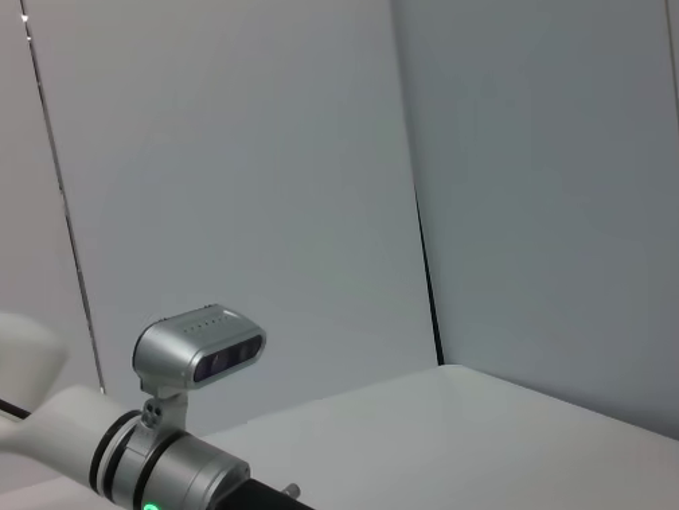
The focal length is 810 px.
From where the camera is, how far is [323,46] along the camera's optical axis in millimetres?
920

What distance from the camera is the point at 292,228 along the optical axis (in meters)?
0.93

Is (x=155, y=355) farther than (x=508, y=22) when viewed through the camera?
No

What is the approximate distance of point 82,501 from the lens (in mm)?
765

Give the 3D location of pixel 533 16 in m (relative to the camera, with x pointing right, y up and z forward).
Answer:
(0.180, 0.221, 0.758)

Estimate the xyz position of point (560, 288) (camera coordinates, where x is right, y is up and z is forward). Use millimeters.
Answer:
(219, -33, 810)

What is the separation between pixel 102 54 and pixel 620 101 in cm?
49.7

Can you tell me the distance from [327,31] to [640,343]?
0.47m

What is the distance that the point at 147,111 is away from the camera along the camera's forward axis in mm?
843

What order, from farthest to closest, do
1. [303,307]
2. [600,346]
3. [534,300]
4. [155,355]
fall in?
[303,307], [534,300], [600,346], [155,355]

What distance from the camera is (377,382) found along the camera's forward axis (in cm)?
99.0

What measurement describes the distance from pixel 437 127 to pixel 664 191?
1.045 feet

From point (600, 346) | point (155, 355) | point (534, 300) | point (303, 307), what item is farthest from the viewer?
point (303, 307)

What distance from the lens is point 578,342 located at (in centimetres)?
80.4

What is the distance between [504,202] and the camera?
0.85m

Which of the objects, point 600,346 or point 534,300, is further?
point 534,300

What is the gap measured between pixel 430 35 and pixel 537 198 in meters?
0.23

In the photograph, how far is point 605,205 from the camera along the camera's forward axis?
730 millimetres

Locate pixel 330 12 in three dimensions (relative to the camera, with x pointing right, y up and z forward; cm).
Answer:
(-1.1, 27.3, 91.9)

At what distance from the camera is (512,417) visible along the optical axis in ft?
2.66

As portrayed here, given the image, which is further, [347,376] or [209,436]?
[347,376]

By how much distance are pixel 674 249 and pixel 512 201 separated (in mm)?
202

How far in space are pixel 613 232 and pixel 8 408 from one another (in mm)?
513
